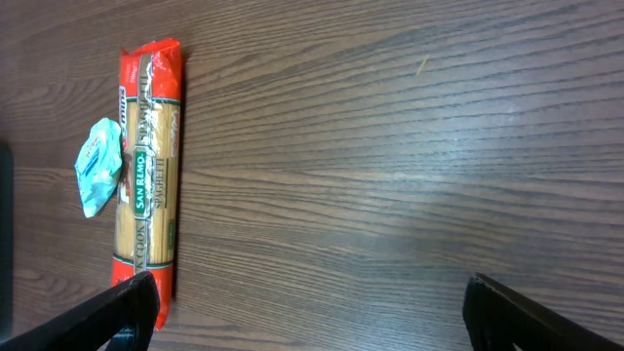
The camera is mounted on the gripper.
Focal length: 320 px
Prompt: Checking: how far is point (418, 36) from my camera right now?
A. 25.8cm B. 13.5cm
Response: A

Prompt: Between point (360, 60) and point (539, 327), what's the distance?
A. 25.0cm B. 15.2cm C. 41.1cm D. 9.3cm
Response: A

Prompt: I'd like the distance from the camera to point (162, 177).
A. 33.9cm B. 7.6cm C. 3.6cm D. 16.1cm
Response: A

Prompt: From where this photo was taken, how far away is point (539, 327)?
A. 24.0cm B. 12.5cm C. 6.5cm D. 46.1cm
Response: C

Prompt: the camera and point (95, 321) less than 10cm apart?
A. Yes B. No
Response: A

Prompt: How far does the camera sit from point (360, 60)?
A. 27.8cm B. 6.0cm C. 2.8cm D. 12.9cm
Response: A

